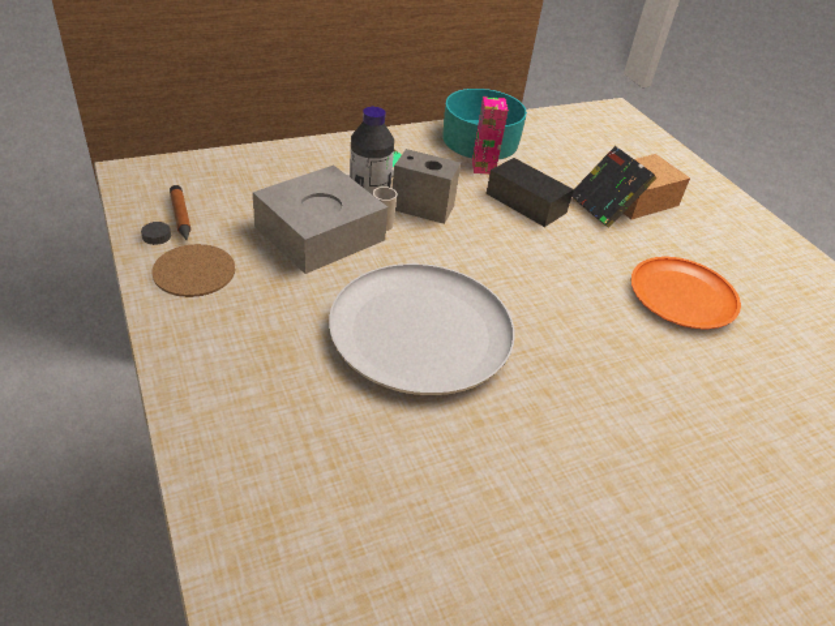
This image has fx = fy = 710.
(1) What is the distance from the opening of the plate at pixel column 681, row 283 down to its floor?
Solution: 0.009 m
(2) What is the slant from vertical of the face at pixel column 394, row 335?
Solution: 90 deg
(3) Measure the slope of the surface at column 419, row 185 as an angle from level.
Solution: 90 deg
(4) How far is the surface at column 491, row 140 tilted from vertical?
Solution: 0 deg
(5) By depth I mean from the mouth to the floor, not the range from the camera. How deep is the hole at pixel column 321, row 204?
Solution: 0.006 m
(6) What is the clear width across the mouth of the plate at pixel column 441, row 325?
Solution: 0.211 m
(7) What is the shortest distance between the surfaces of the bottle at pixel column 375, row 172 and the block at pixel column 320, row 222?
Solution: 0.019 m
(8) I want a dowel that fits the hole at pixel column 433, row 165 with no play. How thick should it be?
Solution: 0.025 m
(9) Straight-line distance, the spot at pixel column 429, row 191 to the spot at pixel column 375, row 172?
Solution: 0.080 m
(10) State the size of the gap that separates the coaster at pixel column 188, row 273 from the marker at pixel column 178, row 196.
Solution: 0.006 m
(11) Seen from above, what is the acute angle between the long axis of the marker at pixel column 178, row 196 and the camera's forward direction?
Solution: 25 deg
